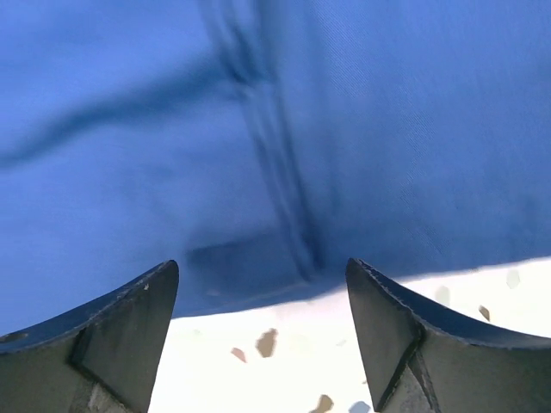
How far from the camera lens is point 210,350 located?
0.674ft

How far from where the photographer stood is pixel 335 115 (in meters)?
0.152

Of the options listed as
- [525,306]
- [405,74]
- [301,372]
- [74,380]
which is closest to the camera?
[74,380]

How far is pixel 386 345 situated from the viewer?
10.0 cm

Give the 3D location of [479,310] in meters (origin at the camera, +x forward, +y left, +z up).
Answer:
(0.173, -0.103, -0.053)

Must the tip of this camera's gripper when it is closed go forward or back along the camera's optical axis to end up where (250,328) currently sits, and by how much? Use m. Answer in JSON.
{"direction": "forward", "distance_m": 0.050}

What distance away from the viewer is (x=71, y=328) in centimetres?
7.8

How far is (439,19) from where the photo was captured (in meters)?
0.143

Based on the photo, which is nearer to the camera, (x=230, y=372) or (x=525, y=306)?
(x=525, y=306)

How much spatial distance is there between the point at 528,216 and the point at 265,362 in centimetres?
16.0

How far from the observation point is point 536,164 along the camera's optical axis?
0.505 feet

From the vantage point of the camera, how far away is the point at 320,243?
17.0 cm

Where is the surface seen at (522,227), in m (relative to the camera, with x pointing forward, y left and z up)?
(0.159, -0.116, -0.009)

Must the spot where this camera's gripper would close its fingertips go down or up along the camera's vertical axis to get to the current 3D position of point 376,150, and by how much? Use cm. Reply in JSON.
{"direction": "up", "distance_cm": 5.2}

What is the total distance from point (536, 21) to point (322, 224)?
0.129 m

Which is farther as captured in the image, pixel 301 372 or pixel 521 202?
pixel 301 372

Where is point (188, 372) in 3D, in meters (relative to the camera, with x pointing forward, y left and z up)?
(0.211, 0.059, -0.103)

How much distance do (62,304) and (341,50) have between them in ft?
0.627

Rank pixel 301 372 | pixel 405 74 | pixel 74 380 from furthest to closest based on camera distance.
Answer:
pixel 301 372, pixel 405 74, pixel 74 380

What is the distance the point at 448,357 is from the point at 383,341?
0.040m

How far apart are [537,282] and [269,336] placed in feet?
0.473

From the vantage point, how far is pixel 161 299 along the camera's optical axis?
0.129m

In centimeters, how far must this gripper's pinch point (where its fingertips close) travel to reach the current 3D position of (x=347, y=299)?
6.3

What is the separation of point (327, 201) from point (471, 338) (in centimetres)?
10.3

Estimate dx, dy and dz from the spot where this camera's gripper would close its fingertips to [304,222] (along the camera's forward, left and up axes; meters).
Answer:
(0.018, -0.020, 0.018)

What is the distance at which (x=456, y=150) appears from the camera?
0.158 m
